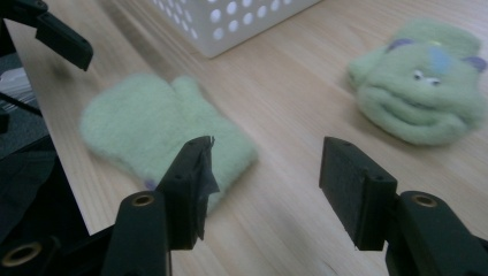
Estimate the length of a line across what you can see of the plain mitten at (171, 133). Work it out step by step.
Actual size ≈ 6.6 cm
Endpoints: (136, 175), (202, 96)
Size in pixels = √((202 − 136)² + (175 − 96)²) = 103 px
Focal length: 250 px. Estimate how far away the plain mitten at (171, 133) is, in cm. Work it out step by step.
Distance from the camera = focal length × actual size ÷ size in pixels = 250 × 6.6 ÷ 103 = 16.0 cm
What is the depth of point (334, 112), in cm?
17.9
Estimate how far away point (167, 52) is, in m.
0.23
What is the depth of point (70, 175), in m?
0.17
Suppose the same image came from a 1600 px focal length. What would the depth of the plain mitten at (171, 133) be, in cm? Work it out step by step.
Distance from the camera = focal length × actual size ÷ size in pixels = 1600 × 6.6 ÷ 103 = 102.5 cm
